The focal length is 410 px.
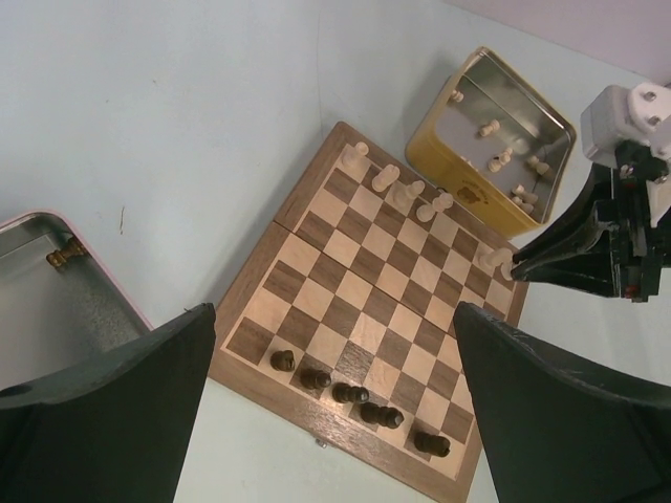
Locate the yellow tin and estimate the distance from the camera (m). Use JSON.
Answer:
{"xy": [461, 178], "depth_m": 0.463}

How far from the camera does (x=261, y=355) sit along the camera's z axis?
341mm

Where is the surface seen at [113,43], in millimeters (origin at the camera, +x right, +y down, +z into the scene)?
(-214, -201, 385)

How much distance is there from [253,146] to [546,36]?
54.4 cm

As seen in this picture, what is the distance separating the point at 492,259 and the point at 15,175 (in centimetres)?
44.5

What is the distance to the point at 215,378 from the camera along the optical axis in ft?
1.062

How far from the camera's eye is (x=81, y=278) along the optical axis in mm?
320

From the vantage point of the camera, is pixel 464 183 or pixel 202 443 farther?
pixel 464 183

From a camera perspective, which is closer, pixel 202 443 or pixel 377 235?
pixel 202 443

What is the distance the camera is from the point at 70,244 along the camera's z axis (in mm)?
314

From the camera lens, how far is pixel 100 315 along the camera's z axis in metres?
0.319

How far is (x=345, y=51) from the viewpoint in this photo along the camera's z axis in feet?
1.616

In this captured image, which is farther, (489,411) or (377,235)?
(377,235)

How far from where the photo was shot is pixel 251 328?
34.3 cm

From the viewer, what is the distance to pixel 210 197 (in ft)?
1.257

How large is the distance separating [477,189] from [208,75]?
12.37 inches

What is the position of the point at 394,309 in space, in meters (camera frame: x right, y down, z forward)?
(0.054, 0.054, 0.399)

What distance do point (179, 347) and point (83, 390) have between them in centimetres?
4.2
